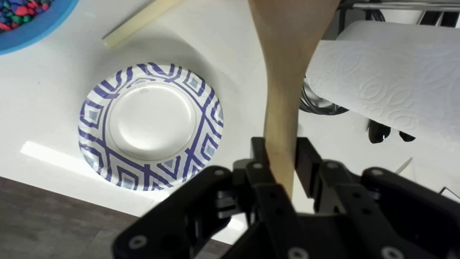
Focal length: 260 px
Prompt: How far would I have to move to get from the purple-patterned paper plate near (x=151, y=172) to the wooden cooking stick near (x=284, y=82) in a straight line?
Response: Best guess: 21.8 centimeters.

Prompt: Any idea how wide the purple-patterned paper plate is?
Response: About 14.9 centimeters across.

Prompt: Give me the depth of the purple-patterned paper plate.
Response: 31.6 centimeters.

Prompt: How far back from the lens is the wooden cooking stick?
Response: Its depth is about 16.0 centimeters.

